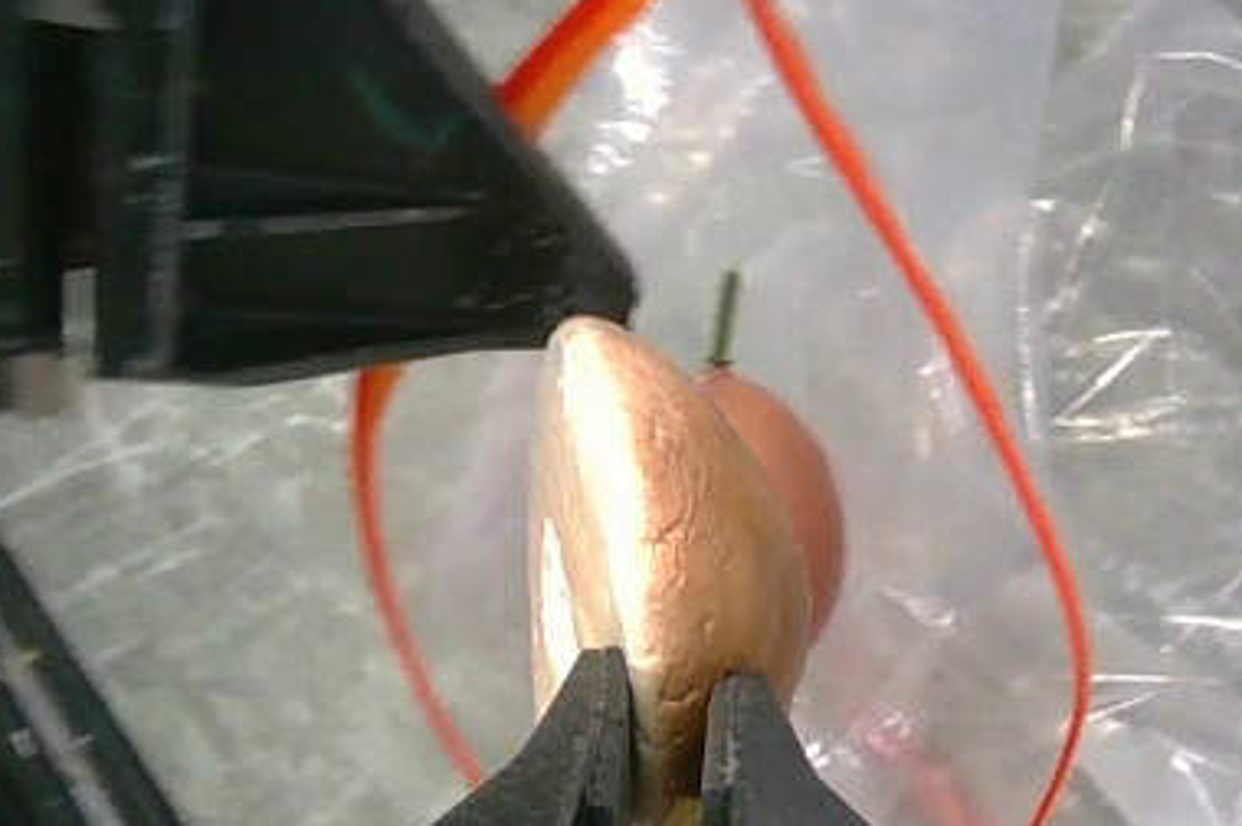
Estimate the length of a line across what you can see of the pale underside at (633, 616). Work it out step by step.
Actual span ~ 3.4 cm
Edges: (535, 616), (807, 616)
Span in pixels = 807 - 535 = 272 px
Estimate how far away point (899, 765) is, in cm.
34.3
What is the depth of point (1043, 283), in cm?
37.9
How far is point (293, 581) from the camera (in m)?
0.42
